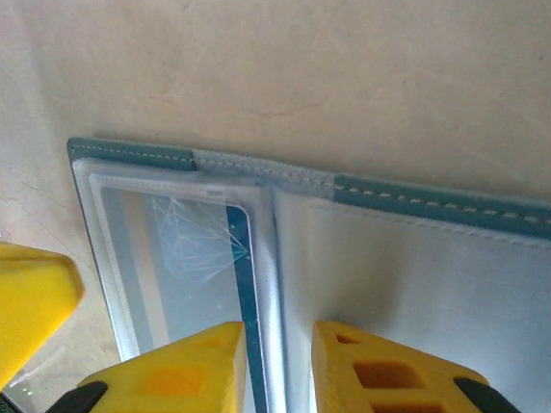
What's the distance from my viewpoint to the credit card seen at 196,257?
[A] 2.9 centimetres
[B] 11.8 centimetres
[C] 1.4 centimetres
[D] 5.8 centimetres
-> [B] 11.8 centimetres
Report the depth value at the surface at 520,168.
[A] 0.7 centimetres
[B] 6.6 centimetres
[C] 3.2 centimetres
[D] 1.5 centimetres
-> [B] 6.6 centimetres
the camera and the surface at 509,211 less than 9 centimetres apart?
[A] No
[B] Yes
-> [B] Yes
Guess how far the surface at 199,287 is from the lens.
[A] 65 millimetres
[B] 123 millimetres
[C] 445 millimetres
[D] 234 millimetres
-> [B] 123 millimetres
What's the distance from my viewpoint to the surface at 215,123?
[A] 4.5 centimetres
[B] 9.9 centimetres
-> [B] 9.9 centimetres
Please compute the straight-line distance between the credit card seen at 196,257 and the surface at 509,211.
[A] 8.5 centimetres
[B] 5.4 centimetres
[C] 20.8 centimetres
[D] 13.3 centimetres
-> [A] 8.5 centimetres
